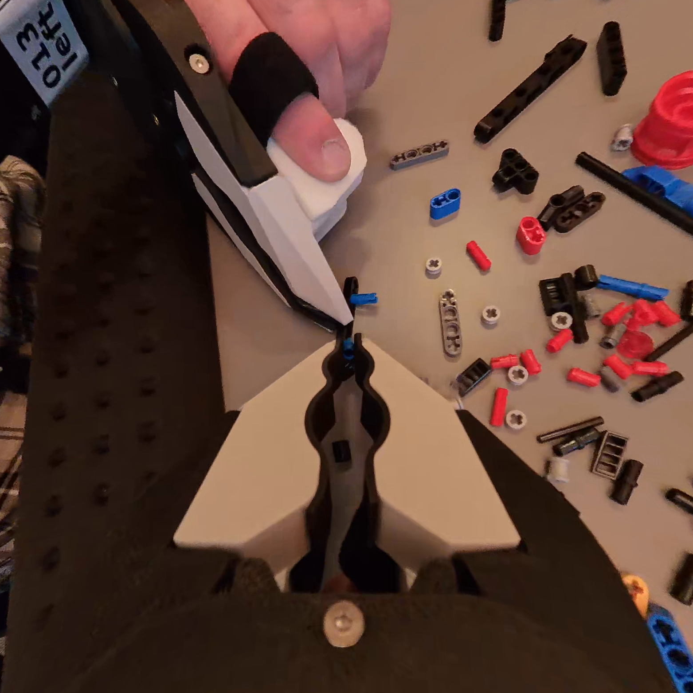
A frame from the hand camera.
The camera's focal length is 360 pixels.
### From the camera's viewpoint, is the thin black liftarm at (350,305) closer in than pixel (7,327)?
Yep.

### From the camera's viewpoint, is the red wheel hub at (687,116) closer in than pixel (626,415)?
Nope.

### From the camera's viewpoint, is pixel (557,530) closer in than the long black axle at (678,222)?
Yep.

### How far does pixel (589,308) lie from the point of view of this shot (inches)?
Roughly 5.7 in.

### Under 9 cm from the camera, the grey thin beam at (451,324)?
Nope.

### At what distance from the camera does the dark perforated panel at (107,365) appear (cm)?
The depth is 17.3 cm.

